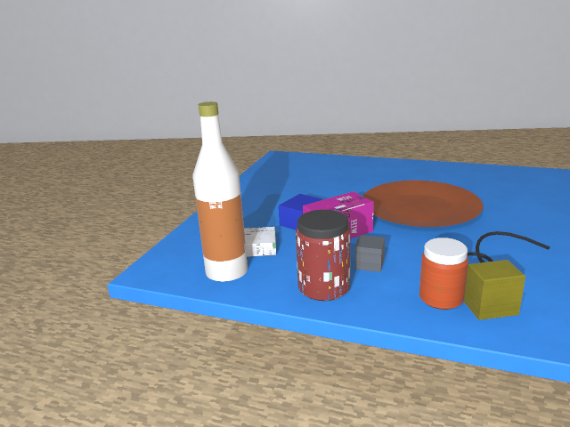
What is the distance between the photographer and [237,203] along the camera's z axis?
84.1cm

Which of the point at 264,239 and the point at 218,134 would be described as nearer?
the point at 218,134

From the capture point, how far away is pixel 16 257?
2315 mm

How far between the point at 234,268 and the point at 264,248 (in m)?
0.092

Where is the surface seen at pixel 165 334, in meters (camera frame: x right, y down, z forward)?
(-0.412, 0.418, 1.744)

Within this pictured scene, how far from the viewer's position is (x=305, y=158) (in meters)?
1.466

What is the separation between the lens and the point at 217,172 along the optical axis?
0.804 m

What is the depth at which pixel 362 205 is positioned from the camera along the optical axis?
3.234 feet

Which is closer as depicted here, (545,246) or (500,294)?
(500,294)

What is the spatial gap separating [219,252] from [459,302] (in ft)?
1.283

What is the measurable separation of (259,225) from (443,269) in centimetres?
44.5

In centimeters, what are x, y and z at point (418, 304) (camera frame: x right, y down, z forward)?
(20.8, 14.2, 79.1)

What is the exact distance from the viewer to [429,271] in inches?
29.81

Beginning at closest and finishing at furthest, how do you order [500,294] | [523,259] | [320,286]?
[500,294], [320,286], [523,259]

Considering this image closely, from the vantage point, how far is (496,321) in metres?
0.743

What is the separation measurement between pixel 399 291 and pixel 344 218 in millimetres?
156

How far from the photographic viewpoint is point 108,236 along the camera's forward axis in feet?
8.101

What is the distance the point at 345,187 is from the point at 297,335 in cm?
66.7

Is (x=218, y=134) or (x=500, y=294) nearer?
(x=500, y=294)

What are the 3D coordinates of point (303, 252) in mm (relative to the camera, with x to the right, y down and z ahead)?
(28, 60, 786)

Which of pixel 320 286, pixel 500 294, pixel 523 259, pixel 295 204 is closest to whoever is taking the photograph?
pixel 500 294

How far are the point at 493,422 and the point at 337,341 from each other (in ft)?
1.706

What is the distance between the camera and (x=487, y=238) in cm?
97.4
